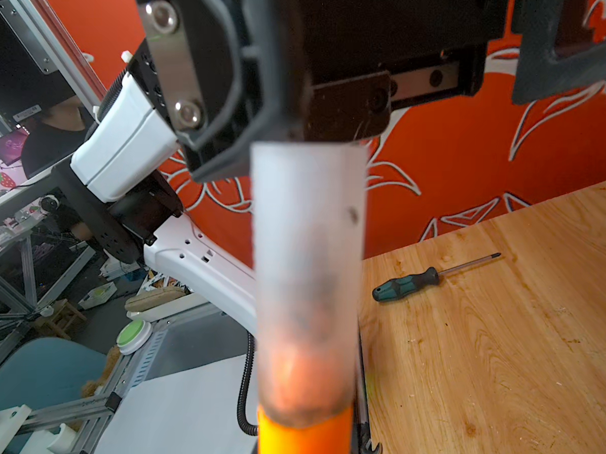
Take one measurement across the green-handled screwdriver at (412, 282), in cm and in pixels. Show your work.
Physical size ≈ 19.1 cm
Opposite edges: (373, 297), (483, 256)
Size in the image = sqrt((483 - 373)^2 + (297 - 256)^2) = 117 px
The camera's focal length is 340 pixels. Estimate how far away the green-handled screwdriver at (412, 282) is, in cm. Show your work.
Depth = focal length * physical size / size in the image = 340 * 19.1 / 117 = 55.5 cm
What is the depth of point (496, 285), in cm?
51.3
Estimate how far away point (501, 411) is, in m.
0.387
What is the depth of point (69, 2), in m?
0.524
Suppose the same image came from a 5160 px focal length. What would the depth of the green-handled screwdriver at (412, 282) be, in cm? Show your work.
Depth = focal length * physical size / size in the image = 5160 * 19.1 / 117 = 842.4 cm
